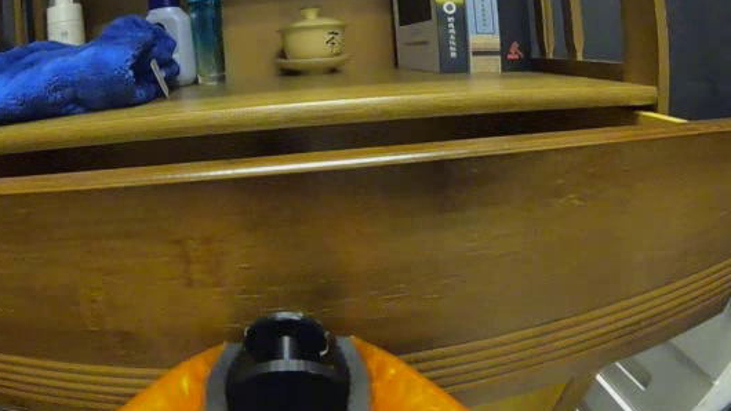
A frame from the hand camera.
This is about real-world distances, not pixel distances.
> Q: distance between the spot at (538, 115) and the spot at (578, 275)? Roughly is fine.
It's about 15 centimeters.
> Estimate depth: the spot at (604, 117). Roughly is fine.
Depth: 29 centimeters.
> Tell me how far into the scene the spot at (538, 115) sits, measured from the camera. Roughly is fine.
Depth: 28 centimeters.
